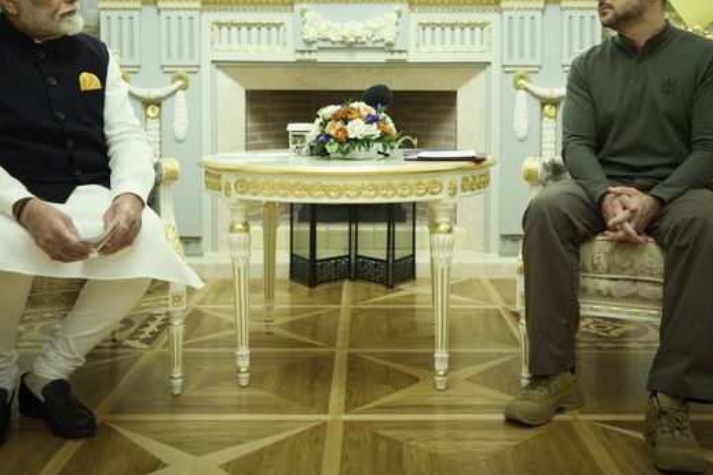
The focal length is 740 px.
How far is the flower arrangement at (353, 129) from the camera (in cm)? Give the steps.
Opposite edges: (308, 141), (400, 141)
Actual size ≈ 30.0 cm
Apparent size = 400 − 308 = 92 px
Distance from the camera = focal length × actual size / apparent size = 740 × 30.0 / 92 = 241.3 cm
